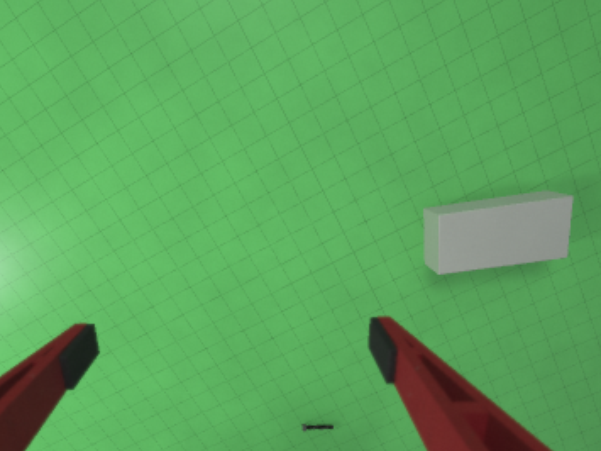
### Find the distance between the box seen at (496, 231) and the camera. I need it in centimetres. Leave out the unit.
27.7

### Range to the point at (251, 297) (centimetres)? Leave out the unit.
29.5

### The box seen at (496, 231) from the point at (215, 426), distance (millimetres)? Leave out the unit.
277

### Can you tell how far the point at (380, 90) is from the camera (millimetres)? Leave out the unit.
270

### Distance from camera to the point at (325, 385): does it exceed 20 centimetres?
Yes

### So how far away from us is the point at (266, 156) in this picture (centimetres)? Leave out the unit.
27.1

